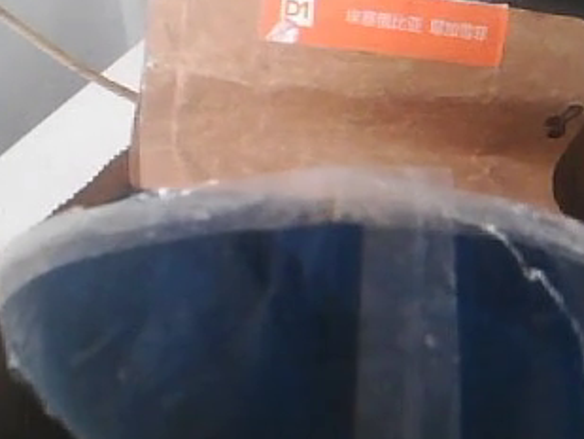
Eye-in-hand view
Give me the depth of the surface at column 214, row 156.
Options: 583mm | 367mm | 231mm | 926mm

231mm

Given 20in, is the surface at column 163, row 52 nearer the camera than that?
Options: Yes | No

Yes

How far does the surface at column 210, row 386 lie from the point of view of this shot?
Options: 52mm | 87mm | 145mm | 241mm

87mm

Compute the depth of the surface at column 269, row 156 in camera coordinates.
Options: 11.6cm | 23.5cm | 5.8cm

23.5cm

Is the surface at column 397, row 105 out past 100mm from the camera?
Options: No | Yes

Yes

